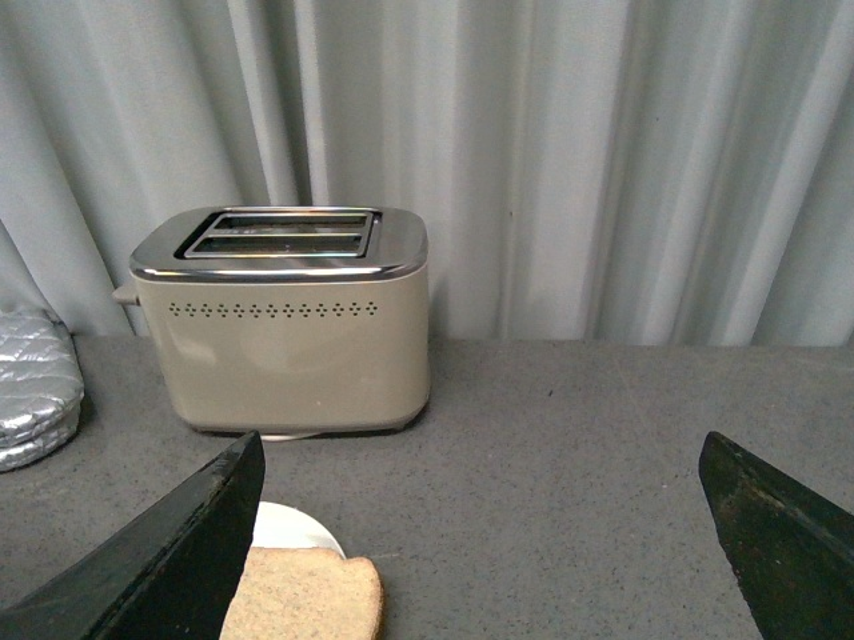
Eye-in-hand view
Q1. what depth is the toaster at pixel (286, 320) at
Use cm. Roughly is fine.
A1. Roughly 44 cm.

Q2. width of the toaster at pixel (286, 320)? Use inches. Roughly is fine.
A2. Roughly 9 in.

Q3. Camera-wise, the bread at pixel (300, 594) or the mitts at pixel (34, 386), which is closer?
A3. The bread.

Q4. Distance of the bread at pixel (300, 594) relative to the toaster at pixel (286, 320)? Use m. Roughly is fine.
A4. Roughly 0.20 m.

